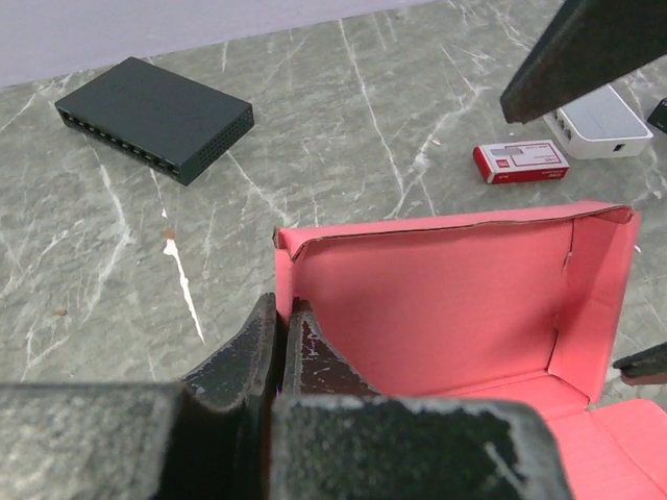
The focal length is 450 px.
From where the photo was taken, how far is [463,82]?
1.640ft

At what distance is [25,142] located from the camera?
1.347 feet

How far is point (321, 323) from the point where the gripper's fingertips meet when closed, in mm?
18

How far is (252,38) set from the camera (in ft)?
1.771

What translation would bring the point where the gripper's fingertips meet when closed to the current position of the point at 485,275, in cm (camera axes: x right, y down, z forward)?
(7.4, -0.8, 3.1)

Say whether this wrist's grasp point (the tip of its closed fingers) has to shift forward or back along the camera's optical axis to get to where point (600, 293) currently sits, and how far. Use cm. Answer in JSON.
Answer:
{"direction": "forward", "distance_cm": 2.9}

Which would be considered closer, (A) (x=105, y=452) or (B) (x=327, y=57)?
(A) (x=105, y=452)

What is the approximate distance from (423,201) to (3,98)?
1.455 ft

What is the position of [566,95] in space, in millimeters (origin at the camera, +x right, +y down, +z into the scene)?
(72, -48, 143)

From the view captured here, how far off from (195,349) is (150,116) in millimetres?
229

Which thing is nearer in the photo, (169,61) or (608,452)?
(608,452)

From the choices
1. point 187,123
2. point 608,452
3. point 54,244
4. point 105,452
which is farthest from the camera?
point 187,123

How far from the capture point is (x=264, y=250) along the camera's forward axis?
1.142 feet

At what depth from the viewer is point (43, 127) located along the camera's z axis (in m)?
0.426

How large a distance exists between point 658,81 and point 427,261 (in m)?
0.518

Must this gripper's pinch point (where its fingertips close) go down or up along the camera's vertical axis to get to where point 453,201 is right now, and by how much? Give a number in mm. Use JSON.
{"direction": "up", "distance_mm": 60}

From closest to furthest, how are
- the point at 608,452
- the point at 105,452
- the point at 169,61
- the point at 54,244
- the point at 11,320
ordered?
the point at 105,452
the point at 608,452
the point at 11,320
the point at 54,244
the point at 169,61

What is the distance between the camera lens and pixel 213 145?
39.4 centimetres

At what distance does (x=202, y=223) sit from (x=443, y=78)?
31.6 centimetres

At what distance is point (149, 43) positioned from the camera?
500 millimetres

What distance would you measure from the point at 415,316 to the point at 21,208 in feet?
1.157

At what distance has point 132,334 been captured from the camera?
0.981ft

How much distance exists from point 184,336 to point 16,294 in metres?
0.133

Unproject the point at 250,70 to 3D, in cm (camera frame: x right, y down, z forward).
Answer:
(-9.3, -20.1, 49.8)

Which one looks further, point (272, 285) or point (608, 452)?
point (272, 285)

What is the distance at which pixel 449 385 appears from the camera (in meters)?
0.192

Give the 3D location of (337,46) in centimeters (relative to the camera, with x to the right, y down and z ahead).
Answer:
(0.4, -24.2, 53.6)
